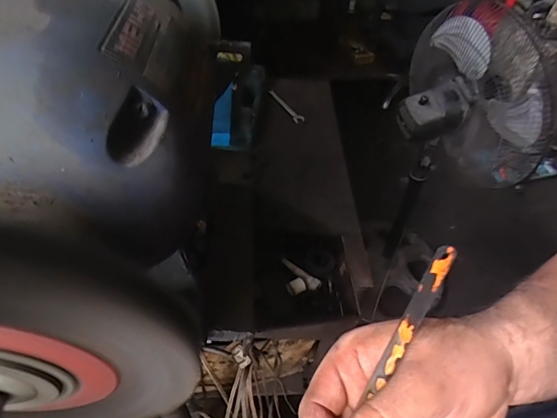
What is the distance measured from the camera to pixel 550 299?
0.24 meters

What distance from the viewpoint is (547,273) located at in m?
0.27

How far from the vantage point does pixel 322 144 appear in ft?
2.82

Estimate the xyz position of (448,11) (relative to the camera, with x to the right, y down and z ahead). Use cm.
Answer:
(43.1, -50.0, 100.0)

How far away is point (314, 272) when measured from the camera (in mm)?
406

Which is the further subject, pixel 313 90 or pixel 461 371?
pixel 313 90

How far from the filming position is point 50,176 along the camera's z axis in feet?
0.50

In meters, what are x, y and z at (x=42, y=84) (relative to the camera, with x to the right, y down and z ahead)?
(-0.088, -0.046, 0.148)

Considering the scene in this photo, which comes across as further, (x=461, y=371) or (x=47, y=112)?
(x=461, y=371)

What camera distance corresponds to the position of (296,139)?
869 millimetres

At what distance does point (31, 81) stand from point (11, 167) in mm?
33

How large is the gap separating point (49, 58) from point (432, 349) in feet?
0.70

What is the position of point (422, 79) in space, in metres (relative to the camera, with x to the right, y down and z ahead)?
(0.411, -0.370, 1.128)

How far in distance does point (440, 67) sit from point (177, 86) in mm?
1085

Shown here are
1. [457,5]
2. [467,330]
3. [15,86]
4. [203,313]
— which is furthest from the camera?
[457,5]

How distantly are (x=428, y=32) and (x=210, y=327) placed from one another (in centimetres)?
107.6

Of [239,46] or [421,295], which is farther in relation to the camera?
[239,46]

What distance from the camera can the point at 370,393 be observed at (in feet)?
0.67

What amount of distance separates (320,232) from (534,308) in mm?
211

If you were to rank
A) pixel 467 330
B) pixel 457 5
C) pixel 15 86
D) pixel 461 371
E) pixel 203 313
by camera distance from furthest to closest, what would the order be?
1. pixel 457 5
2. pixel 203 313
3. pixel 467 330
4. pixel 461 371
5. pixel 15 86

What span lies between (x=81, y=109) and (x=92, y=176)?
0.03 metres

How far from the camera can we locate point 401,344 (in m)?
0.20

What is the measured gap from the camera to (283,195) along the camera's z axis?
2.495 feet
